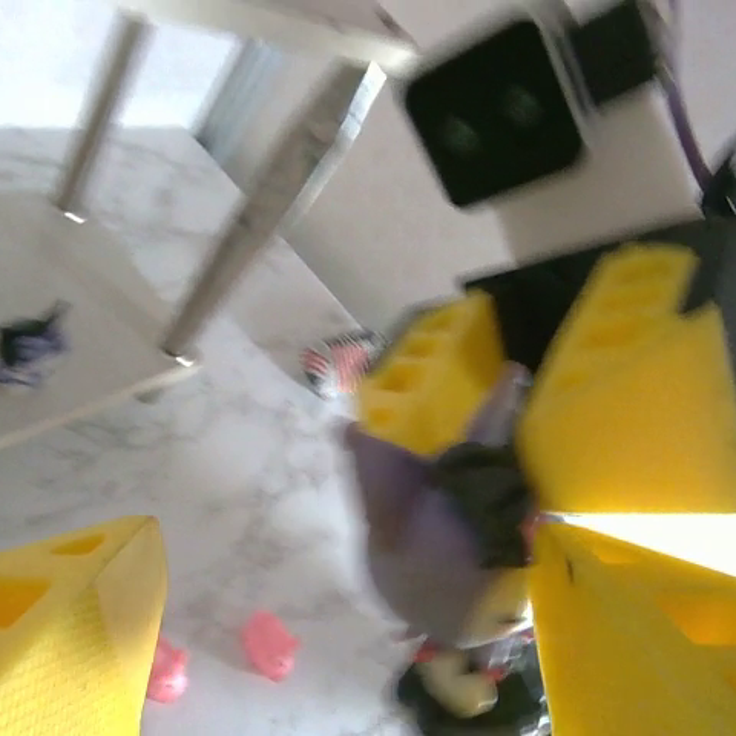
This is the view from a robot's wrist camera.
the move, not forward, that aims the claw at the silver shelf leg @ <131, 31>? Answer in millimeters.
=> Shift it 150 mm to the left and 71 mm up.
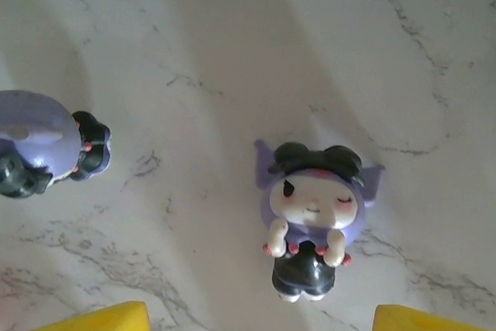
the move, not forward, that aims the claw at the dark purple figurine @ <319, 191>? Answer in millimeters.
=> Shift it 18 mm to the right and 16 mm up.
